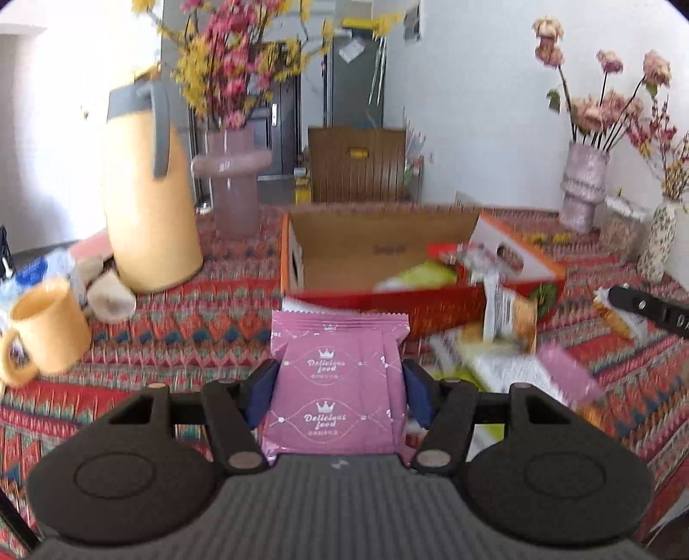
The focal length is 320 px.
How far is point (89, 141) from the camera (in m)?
1.853
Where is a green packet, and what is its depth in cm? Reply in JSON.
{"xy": [420, 276], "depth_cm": 40.8}
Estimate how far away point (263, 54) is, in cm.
36.9
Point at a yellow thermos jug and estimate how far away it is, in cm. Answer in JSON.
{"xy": [149, 203], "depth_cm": 35.2}
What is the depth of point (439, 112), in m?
1.728
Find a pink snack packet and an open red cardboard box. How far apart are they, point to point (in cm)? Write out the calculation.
Pink snack packet: at (338, 371), depth ≈ 13.1 cm
Open red cardboard box: at (431, 304), depth ≈ 29.9 cm
Offset in the image plane ≈ 8.9 cm
Depth offset = 29.9 - 13.1 = 16.8 cm
Total distance = sqrt(offset in the image plane^2 + depth offset^2) = sqrt(8.9^2 + 16.8^2) = 19.0 cm
